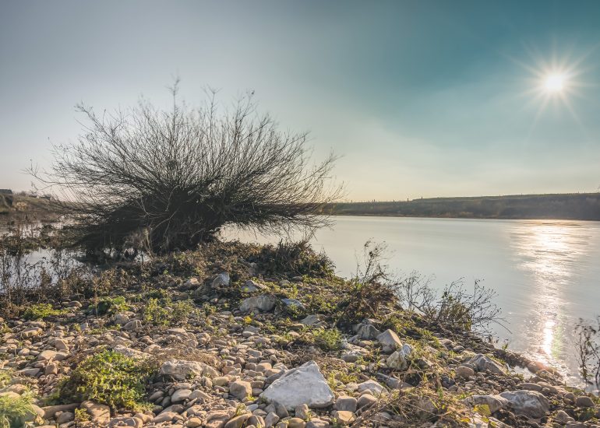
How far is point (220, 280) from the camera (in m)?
6.24
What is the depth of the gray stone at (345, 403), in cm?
272.7
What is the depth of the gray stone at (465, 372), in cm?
363.9
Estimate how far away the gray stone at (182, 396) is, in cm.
274.2
